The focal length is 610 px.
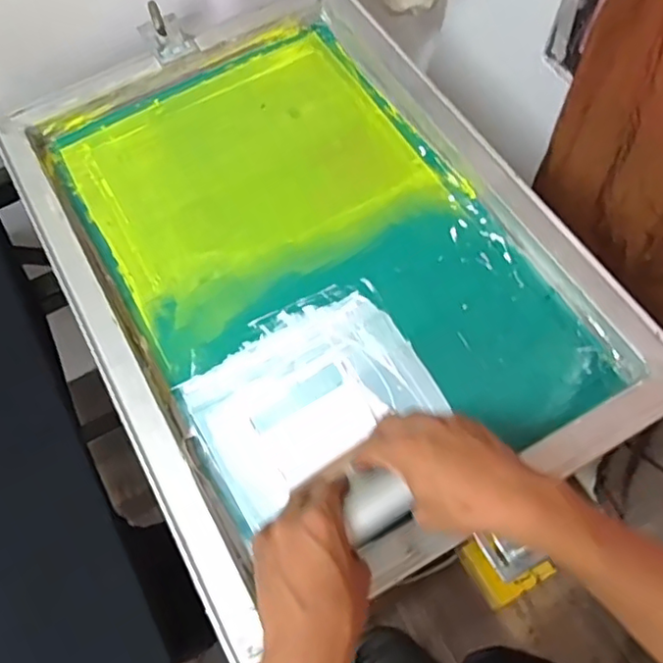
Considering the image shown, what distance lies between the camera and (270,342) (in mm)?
602

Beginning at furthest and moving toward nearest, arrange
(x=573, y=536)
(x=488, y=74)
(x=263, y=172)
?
(x=488, y=74) → (x=263, y=172) → (x=573, y=536)

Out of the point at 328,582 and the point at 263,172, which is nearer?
the point at 328,582

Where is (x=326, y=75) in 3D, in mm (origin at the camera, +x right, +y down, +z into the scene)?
(-7, -311, 761)

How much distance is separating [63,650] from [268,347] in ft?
1.11

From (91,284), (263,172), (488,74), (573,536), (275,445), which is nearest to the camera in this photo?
(573,536)

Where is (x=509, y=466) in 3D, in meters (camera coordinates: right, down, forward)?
(0.114, 0.087, 0.388)

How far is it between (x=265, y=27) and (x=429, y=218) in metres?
0.34

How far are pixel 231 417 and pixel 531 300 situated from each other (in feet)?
1.03

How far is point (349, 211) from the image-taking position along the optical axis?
2.198ft

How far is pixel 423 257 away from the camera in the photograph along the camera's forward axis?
639mm

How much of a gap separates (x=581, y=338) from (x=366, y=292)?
0.21m

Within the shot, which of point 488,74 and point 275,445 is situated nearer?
point 275,445

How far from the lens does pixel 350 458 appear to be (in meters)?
0.49

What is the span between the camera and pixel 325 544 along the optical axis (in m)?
0.38

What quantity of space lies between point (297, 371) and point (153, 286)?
183mm

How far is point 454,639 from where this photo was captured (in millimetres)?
1222

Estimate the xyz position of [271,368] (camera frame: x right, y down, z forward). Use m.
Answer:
(-0.059, 0.036, 0.590)

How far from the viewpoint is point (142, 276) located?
646mm

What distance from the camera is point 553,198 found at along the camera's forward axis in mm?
937

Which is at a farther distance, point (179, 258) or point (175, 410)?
point (179, 258)

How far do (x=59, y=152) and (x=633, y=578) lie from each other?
72.2 centimetres

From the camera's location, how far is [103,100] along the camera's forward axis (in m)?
0.75
